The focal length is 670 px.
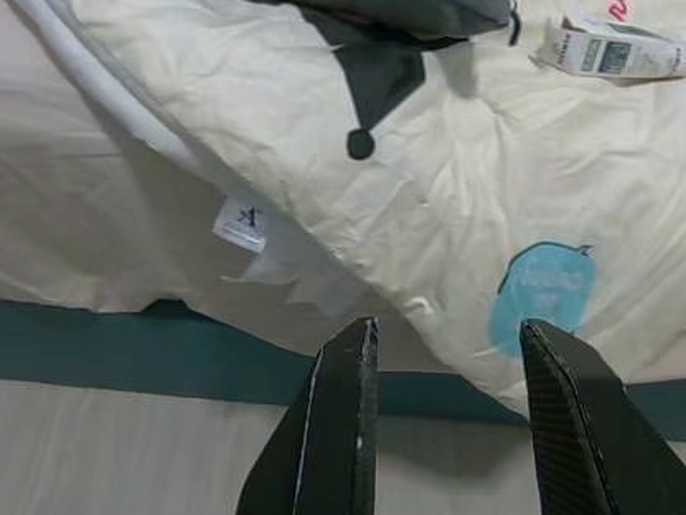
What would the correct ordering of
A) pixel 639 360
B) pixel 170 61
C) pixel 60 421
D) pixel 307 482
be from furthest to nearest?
pixel 60 421
pixel 639 360
pixel 170 61
pixel 307 482

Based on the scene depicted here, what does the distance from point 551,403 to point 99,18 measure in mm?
452

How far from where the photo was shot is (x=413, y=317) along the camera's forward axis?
0.500m

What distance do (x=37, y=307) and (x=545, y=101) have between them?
54.2 centimetres

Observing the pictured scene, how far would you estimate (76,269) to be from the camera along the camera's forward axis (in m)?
0.630

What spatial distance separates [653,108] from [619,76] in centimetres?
3.8

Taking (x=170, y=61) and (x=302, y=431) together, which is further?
(x=170, y=61)

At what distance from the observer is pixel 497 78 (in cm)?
50.9

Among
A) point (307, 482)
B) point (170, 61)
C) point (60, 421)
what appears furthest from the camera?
point (60, 421)

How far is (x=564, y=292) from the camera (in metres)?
0.502

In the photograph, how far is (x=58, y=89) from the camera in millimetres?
500

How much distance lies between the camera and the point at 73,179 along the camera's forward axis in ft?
1.759

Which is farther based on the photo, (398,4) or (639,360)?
(639,360)

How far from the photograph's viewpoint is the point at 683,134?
0.520m

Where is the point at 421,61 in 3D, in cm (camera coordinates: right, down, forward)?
(5.7, -14.2, 48.4)

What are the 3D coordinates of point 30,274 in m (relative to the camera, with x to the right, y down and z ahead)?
(-0.284, 0.015, 0.638)

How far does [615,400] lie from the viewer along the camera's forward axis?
83 mm

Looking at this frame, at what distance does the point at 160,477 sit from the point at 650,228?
598mm

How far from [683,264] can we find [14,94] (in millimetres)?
514

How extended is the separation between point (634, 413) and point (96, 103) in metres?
0.488

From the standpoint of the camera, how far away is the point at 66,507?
76.5 centimetres

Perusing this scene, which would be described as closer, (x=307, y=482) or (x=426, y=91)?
(x=307, y=482)

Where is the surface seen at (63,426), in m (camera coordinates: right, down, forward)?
(-0.325, 0.197, 0.816)
